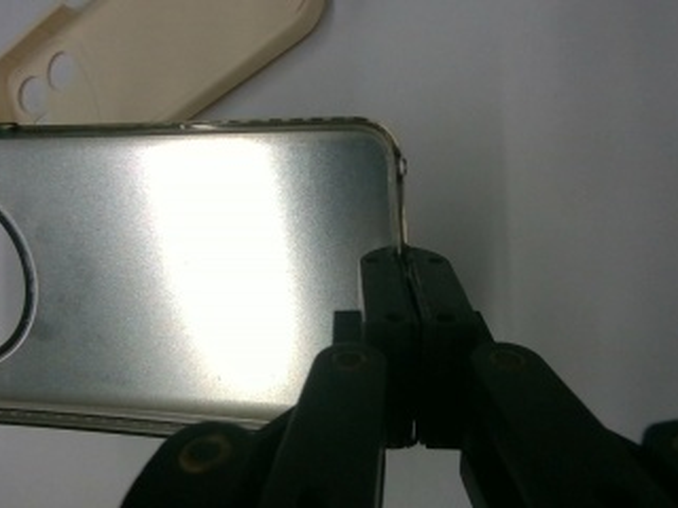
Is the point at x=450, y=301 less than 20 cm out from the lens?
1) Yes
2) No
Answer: 1) Yes
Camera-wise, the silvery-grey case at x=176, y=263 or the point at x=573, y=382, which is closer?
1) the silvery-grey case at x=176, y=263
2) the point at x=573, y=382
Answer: 1) the silvery-grey case at x=176, y=263
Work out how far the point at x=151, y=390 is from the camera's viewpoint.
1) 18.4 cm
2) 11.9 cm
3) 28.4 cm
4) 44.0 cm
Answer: 2) 11.9 cm
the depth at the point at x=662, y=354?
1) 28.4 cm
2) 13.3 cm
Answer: 2) 13.3 cm
